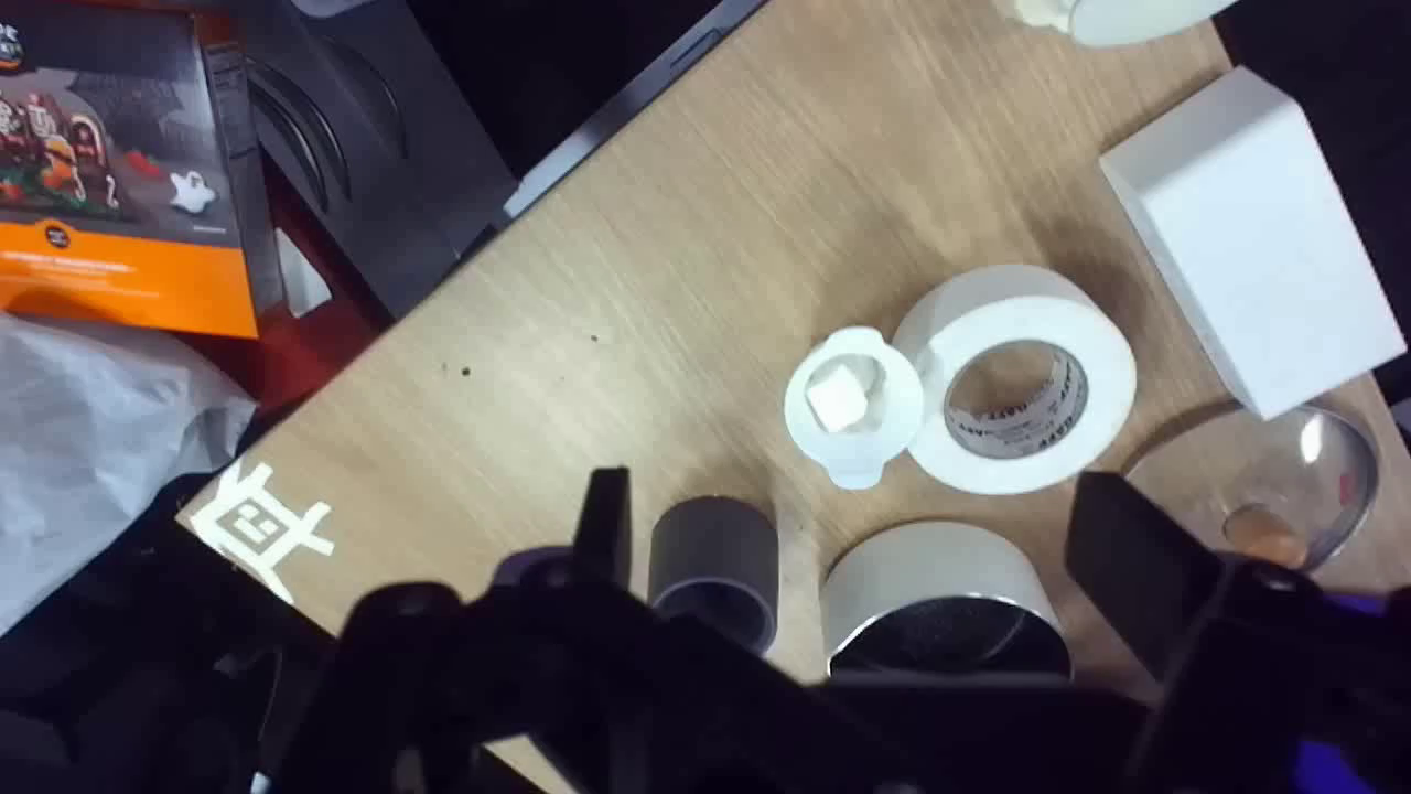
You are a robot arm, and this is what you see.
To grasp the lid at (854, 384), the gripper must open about 8 centimetres.
